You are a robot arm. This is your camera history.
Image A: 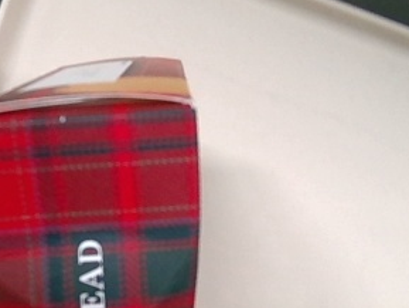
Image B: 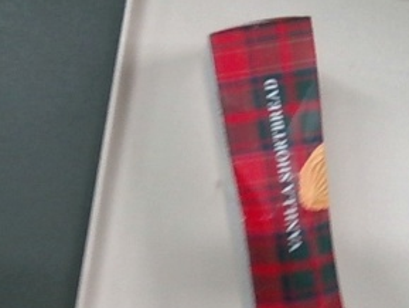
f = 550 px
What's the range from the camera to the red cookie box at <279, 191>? It's about 26.6cm away.
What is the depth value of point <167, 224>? It's roughly 31.9cm from the lens.
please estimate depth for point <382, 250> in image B The camera is 32.6cm from point <382, 250> in image B.
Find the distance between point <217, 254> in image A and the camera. It's roughly 26.0cm from the lens.
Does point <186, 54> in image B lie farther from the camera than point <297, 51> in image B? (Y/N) Y
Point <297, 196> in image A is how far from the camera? Roughly 26.7cm.
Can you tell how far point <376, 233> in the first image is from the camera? 27.2cm, roughly.
